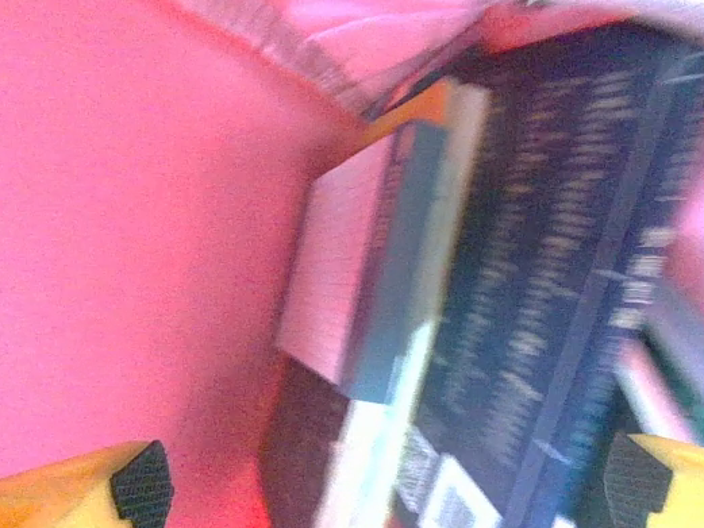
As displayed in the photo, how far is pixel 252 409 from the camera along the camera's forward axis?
258 mm

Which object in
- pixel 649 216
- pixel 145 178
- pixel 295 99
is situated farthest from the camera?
pixel 295 99

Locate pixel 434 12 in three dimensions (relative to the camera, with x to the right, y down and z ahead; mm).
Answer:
(30, -90, 190)

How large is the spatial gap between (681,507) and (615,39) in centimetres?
10.3

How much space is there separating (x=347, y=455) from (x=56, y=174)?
0.453ft

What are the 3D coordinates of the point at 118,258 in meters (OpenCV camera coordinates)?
(-0.089, -0.002, 0.208)

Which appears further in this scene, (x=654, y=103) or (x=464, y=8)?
(x=464, y=8)

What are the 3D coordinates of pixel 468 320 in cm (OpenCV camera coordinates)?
(3.4, 1.6, 15.3)

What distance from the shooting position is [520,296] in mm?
135

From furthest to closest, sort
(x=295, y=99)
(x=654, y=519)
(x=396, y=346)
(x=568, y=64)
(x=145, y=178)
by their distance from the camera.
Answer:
(x=295, y=99) → (x=145, y=178) → (x=396, y=346) → (x=568, y=64) → (x=654, y=519)

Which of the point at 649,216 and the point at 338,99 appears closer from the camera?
the point at 649,216

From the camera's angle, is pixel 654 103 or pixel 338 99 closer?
pixel 654 103

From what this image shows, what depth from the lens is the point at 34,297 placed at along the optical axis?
19.2cm

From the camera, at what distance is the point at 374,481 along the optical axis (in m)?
0.171

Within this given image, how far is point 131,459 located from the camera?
82 millimetres

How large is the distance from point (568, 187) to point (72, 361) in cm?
18.3

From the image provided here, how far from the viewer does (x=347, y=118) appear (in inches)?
10.15

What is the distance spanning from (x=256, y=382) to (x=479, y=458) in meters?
0.144

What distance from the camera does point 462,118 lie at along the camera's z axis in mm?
161

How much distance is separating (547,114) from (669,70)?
1.37 inches

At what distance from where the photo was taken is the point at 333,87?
24.5 centimetres

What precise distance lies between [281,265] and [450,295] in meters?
0.112

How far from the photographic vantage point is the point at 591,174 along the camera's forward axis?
122 millimetres
